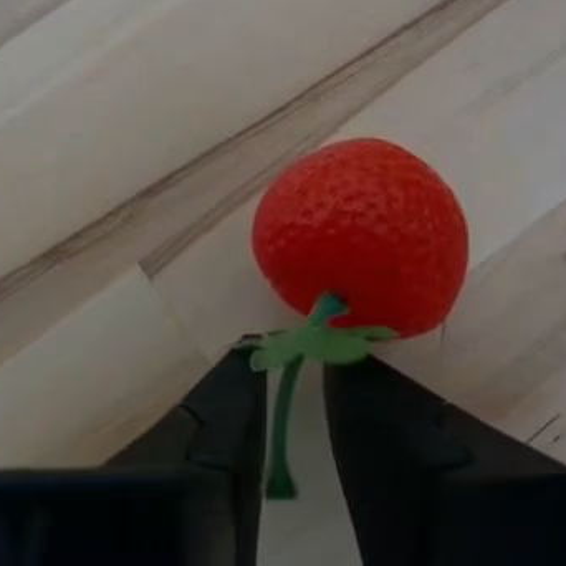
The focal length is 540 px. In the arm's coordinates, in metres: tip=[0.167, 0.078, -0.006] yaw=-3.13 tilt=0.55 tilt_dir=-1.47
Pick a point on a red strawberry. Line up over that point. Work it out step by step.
Red strawberry: at (361, 235)
Going straight down, the gripper lands at: (294, 366)
Gap right in the image ≈ 0.011 m
Gap up in the image ≈ 0.022 m
Image right, in the arm's axes = (cos(yaw), sin(yaw)) = (cos(-3.13), sin(-3.13)) = (-1.000, -0.012)
Image up, in the arm's axes = (-sin(yaw), cos(yaw)) = (0.012, -1.000)
Move = gap right × image right + gap up × image up = 0.011 × (-1.000, -0.012) + 0.022 × (0.012, -1.000) = (-0.011, -0.022) m
Goal = tip + move = (0.167, 0.078) + (-0.011, -0.022) = (0.156, 0.056) m
Distance to move = √((-0.011)² + (-0.022)²) = 0.025 m
Lined up to begin with (within 0.02 m)? 0.025 ≥ 0.02, so no
